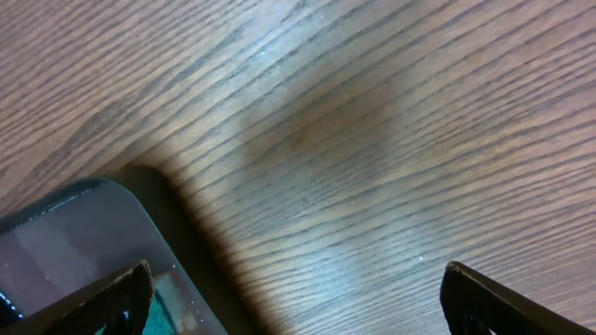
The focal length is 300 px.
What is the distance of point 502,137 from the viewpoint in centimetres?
18.0

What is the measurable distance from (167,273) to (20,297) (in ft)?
0.41

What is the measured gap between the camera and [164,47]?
17.6 centimetres

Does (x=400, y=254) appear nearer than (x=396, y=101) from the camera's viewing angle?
No

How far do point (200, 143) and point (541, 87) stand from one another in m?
0.20

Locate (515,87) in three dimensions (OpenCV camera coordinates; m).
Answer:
(0.126, -0.045, 0.171)

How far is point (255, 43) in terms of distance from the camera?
0.17 metres

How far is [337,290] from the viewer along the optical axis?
0.727 feet

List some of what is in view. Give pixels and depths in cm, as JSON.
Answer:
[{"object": "table", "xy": [372, 140], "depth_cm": 18.6}]

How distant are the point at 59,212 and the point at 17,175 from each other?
37 millimetres

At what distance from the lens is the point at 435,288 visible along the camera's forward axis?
21.6 cm

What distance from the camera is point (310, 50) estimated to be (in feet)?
0.56

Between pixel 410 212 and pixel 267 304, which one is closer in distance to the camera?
pixel 410 212

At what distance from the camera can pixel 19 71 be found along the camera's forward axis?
0.607ft

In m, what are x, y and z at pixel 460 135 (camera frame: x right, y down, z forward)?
(0.100, -0.019, 0.182)

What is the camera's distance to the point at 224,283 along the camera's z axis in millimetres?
218

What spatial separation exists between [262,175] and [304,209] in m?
0.04
